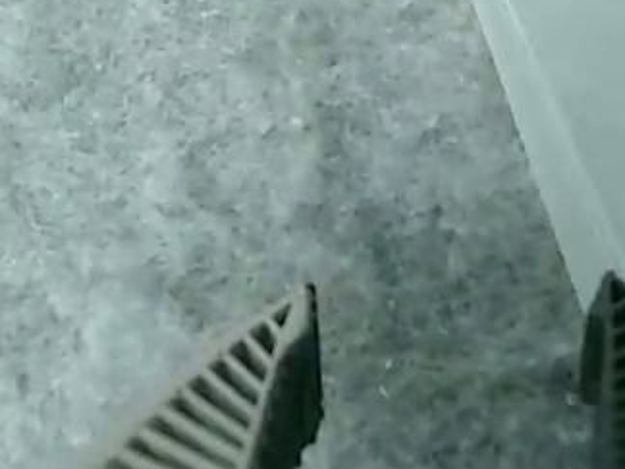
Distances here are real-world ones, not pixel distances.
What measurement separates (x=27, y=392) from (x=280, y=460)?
3.15 inches

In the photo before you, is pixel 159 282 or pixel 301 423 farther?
pixel 159 282

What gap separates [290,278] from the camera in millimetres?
162

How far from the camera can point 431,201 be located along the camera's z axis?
158mm

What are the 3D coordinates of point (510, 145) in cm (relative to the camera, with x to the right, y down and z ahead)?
(3.5, -1.6, 15.0)

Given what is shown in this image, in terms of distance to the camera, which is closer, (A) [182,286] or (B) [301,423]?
(B) [301,423]

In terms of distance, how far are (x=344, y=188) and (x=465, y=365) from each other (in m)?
0.040

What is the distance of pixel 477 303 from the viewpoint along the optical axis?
0.504ft

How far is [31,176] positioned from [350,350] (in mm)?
72

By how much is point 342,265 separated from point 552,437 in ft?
0.157

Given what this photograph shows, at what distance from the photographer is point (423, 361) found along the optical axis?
0.155m

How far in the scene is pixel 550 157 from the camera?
0.472ft

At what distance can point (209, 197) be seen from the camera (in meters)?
0.169

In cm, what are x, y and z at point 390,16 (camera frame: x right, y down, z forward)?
(1.5, -4.2, 16.5)

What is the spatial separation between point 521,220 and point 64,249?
0.287 ft

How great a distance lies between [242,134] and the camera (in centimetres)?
16.9

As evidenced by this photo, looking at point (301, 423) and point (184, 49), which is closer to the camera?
point (301, 423)

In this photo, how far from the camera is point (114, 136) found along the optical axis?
0.175 m

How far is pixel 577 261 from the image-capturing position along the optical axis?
14.4cm

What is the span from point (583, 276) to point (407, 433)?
0.041m

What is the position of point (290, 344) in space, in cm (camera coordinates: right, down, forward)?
(-0.3, 1.4, 11.6)
